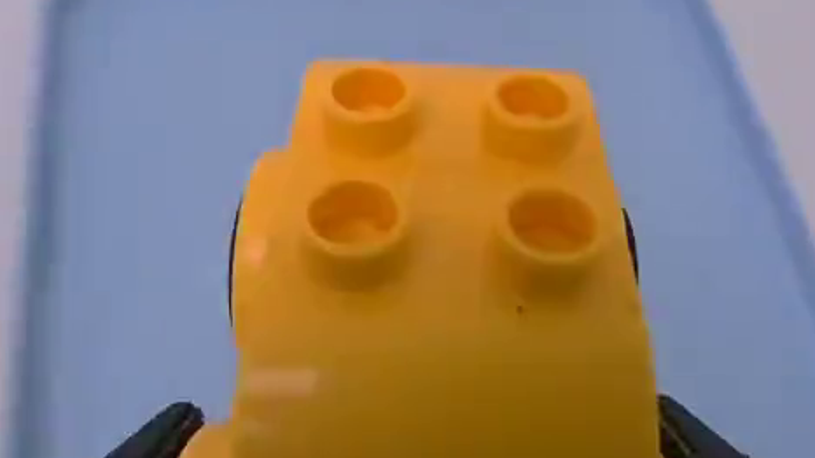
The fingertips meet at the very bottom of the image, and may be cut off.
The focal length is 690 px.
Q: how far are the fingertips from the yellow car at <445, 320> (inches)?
1.6
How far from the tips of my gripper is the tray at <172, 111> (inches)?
8.0
